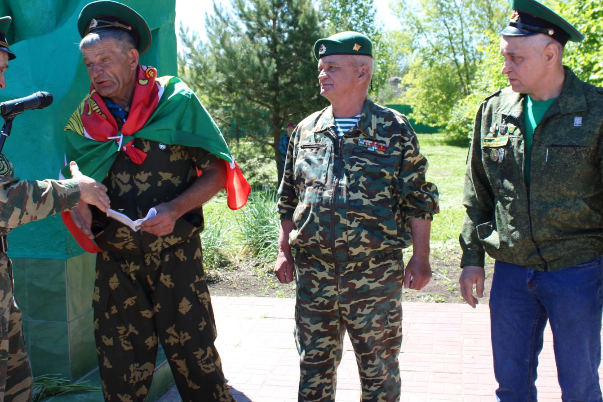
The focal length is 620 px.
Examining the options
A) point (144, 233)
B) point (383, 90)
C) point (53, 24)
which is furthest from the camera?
point (383, 90)

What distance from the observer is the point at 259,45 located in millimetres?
12961

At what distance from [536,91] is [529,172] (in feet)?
1.08

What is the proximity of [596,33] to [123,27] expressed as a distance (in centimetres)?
962

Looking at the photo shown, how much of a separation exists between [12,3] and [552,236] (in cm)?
335

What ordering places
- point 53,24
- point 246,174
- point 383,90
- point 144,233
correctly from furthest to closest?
point 383,90
point 246,174
point 53,24
point 144,233

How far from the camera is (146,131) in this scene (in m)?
2.79

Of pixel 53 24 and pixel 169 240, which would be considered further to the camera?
pixel 53 24

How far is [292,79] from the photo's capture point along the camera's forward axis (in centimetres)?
1295

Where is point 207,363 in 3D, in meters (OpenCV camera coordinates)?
(-0.44, 0.75, 2.90)

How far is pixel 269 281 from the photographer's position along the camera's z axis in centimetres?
672

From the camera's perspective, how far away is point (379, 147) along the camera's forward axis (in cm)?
285

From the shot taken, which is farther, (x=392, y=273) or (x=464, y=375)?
(x=464, y=375)

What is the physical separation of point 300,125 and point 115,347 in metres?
1.42

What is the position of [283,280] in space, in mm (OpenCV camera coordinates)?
(-91, 403, 3174)

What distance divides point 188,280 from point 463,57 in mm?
32663

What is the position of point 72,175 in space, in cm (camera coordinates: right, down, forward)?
(-103, -11, 275)

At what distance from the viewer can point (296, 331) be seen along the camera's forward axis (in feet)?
10.1

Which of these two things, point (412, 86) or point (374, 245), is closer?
point (374, 245)

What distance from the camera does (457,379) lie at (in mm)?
4077

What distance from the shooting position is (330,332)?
9.74 feet

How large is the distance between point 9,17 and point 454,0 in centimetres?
3255

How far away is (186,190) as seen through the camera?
2.88 metres
